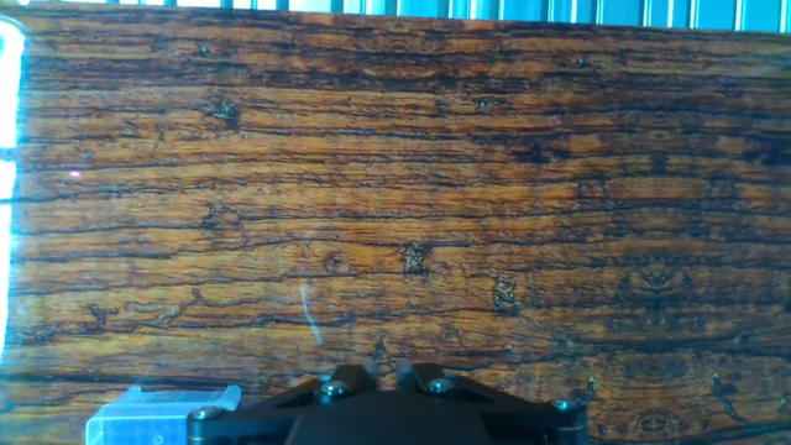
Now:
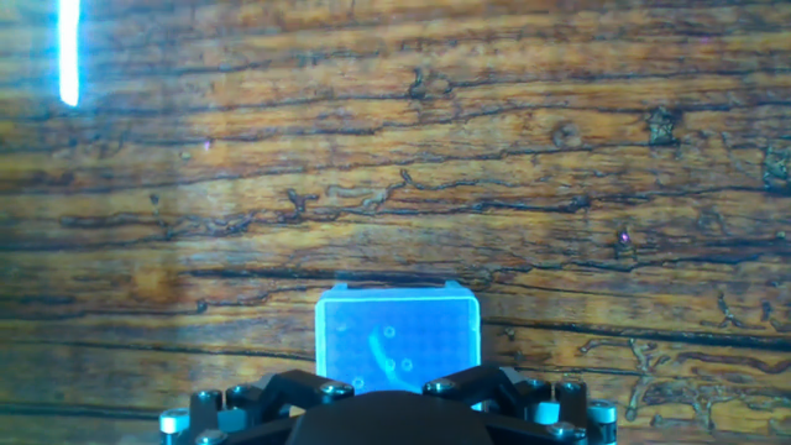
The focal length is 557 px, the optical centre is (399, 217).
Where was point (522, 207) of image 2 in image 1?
[298, 322]
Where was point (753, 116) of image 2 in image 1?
[487, 252]
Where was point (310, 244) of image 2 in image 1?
[109, 352]
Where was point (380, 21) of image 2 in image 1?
[178, 163]
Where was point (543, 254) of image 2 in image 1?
[314, 361]
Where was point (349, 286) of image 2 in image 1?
[142, 389]
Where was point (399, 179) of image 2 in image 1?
[191, 297]
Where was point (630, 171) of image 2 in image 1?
[388, 293]
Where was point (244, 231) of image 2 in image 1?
[49, 340]
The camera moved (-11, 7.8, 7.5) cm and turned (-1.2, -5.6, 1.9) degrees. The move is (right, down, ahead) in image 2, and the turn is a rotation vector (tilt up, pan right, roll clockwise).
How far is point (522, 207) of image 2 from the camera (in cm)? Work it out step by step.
In image 1: (298, 322)
Lens distortion: small
With the camera's turn undone = (298, 322) rotated by (1.2, 5.6, -1.9) degrees = (357, 311)
Shift in x = 357 − 522 = -165 px
Pixels from centre = 357 − 399 = -42 px
Depth = (focal length × move right − pixels from centre × move ahead) ÷ shift = (557 × (-11) − (-42) × 7.5) ÷ (-165) = (-6127 − (-315)) ÷ (-165) = -5812 ÷ (-165) = 35.2 cm
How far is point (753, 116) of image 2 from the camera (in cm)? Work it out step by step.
In image 1: (487, 252)
Lens distortion: small
With the camera's turn undone = (487, 252) rotated by (1.2, 5.6, -1.9) degrees = (545, 237)
Shift in x = 545 − 753 = -208 px
Pixels from centre = 545 − 399 = 146 px
Depth = (focal length × move right − pixels from centre × move ahead) ÷ shift = (557 × (-11) − 146 × 7.5) ÷ (-208) = (-6127 − 1095) ÷ (-208) = -7222 ÷ (-208) = 34.7 cm
